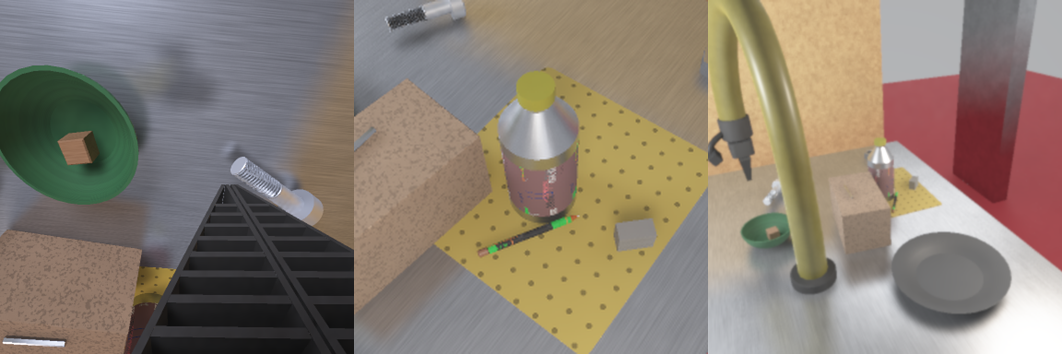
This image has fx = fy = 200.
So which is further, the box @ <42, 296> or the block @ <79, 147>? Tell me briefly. The box is further.
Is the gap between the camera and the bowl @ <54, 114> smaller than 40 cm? Yes
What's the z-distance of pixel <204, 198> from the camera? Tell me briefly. Close to 22.7 cm.
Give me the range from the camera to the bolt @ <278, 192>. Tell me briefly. Somewhere near 19.0 cm.
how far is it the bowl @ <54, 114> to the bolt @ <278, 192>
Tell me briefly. 21.9 cm
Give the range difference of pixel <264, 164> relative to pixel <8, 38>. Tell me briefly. Around 6.0 cm deeper.
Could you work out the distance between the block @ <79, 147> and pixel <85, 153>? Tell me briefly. The distance is about 0.6 cm.
